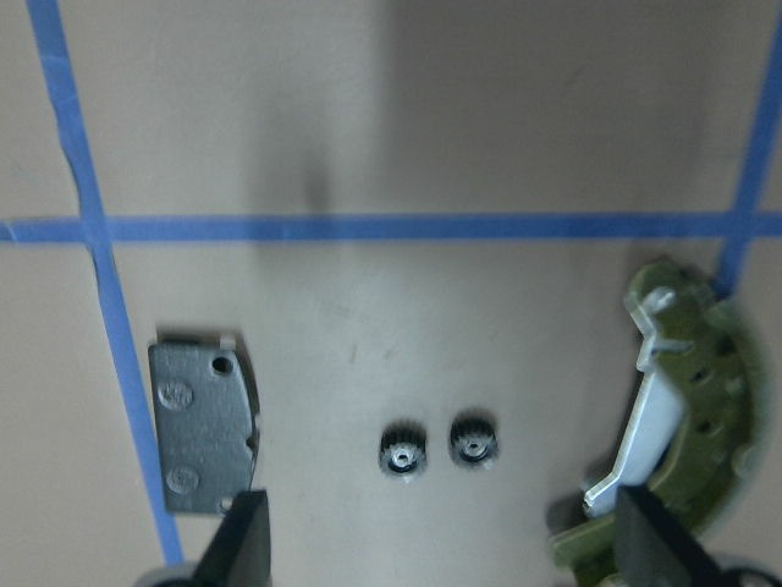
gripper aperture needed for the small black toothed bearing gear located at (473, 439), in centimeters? Maybe 2.0 cm.
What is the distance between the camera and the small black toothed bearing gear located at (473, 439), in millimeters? Somewhere near 241 mm.
